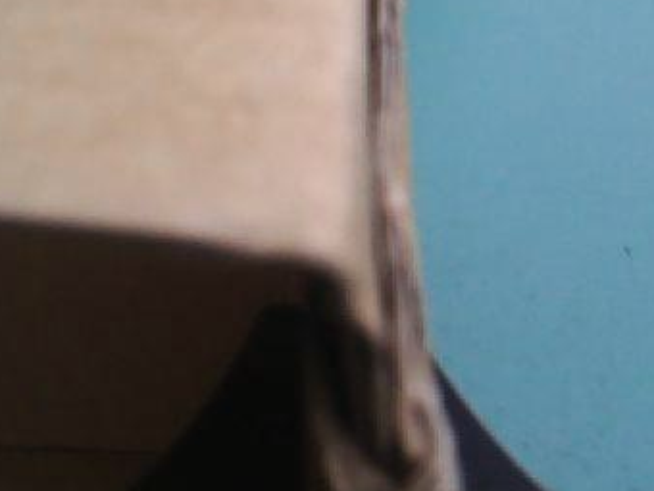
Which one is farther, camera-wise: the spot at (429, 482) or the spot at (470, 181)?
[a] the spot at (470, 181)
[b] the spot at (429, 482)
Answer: a
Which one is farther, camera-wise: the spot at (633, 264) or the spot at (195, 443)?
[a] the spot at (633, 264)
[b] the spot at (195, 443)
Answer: a
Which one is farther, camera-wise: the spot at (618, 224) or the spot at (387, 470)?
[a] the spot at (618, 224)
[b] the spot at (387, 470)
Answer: a
